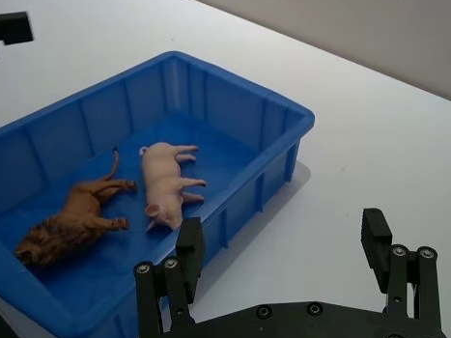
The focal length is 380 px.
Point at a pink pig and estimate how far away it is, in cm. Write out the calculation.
Pixel: (164, 184)
Endpoints: (146, 187), (204, 182)
Size in pixels = sqrt((204 - 146)^2 + (187 - 182)^2) = 58 px
Physical size ≈ 4.9 cm
Depth = focal length * physical size / size in pixels = 380 * 4.9 / 58 = 32.1 cm
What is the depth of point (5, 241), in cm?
28.9
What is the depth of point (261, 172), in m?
0.28
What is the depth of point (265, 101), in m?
0.36
